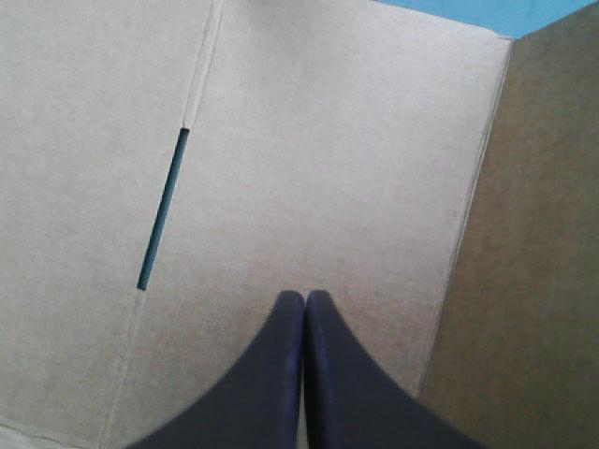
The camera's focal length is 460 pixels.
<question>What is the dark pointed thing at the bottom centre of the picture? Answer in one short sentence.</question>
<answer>It is the pair of dark gripper fingers.</answer>
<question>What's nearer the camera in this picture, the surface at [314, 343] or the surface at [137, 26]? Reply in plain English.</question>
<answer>The nearer one is the surface at [314, 343].</answer>
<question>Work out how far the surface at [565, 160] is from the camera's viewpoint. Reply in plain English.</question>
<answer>Estimated at 12.0 cm.</answer>
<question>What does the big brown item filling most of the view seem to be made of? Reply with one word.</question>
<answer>Cardboard</answer>
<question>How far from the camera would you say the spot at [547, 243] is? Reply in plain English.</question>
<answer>11.8 cm or so.</answer>
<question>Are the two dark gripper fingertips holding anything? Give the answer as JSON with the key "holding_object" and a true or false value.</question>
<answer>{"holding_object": false}</answer>
